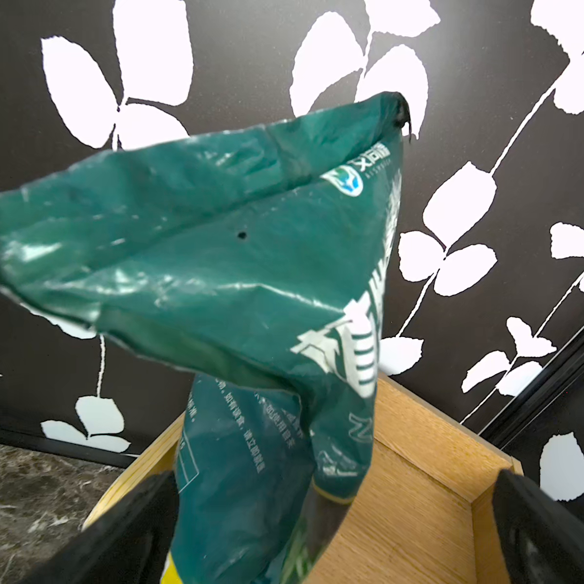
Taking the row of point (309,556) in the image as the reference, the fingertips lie above it.
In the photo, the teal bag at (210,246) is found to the left of the gripper.
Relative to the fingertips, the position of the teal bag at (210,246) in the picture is higher.
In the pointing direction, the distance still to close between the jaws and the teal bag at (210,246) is 2 centimetres.
